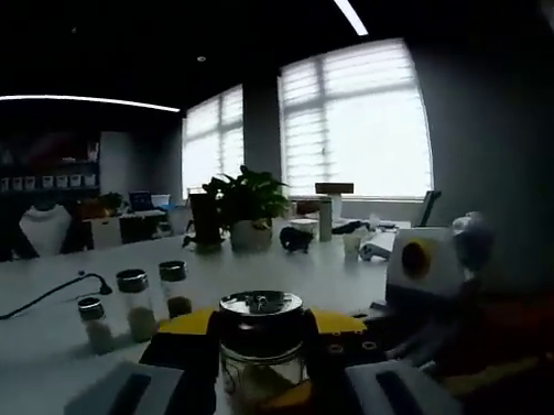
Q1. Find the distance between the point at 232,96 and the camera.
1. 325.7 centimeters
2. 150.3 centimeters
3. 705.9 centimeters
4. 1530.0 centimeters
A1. 1

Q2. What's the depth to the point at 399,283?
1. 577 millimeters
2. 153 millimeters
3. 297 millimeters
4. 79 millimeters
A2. 2

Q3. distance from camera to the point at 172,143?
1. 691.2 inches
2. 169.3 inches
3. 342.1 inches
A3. 2

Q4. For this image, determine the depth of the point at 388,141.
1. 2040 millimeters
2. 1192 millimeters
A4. 1

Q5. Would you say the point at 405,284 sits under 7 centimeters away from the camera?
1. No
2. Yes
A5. 1

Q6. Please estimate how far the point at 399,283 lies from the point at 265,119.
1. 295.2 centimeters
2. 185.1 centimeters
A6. 1

